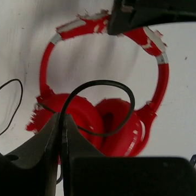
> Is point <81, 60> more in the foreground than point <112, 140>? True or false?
false
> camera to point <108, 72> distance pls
0.397 meters
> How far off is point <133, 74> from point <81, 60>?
0.115 meters
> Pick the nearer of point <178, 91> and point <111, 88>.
point <111, 88>
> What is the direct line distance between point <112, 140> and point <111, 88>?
0.185 meters
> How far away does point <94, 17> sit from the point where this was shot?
0.237 meters
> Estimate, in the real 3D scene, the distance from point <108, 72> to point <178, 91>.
0.194 meters
